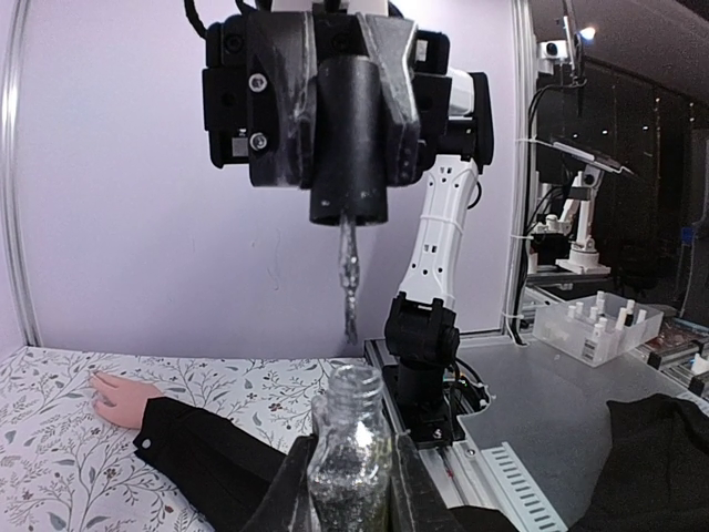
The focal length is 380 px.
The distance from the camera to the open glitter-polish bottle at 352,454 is 7 cm.
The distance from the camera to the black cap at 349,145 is 7 cm.
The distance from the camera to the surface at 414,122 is 7 cm.
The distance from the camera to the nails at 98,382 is 44 cm.
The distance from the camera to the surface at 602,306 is 69 cm.
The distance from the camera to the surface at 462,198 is 45 cm.
